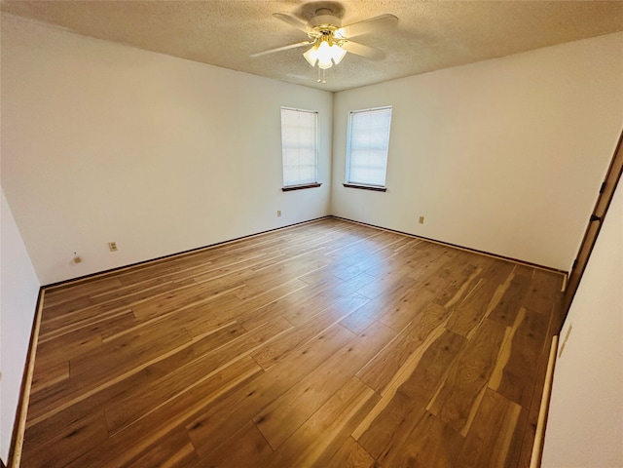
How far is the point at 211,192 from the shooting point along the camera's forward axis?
138 inches

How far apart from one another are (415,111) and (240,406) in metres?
3.98

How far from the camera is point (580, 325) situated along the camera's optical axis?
4.03 feet

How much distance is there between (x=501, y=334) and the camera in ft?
6.34

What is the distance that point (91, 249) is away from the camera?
2.72 meters

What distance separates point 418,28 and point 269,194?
277 centimetres

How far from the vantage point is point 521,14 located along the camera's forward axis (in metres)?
1.91

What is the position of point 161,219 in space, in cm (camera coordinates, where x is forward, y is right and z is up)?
(314, -187, 18)

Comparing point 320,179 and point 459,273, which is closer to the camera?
point 459,273

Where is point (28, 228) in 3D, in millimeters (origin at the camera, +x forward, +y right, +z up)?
(2354, -2629, 50)

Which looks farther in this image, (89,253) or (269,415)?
(89,253)

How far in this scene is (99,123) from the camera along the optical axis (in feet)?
8.30

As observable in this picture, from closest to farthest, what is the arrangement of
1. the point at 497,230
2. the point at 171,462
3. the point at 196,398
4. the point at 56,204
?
the point at 171,462
the point at 196,398
the point at 56,204
the point at 497,230

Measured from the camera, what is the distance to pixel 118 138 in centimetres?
266

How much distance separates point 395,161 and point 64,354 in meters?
4.28

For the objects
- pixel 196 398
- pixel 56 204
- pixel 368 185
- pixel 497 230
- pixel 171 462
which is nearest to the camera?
pixel 171 462

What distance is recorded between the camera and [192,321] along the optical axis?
210 cm

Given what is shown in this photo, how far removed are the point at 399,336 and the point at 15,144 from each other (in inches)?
141

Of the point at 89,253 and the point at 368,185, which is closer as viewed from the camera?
the point at 89,253

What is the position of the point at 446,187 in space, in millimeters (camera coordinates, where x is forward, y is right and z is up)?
(3568, 1900, 652)

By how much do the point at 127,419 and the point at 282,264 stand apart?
6.52ft

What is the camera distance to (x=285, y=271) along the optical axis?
296 cm

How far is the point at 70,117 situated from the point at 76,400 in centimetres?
243
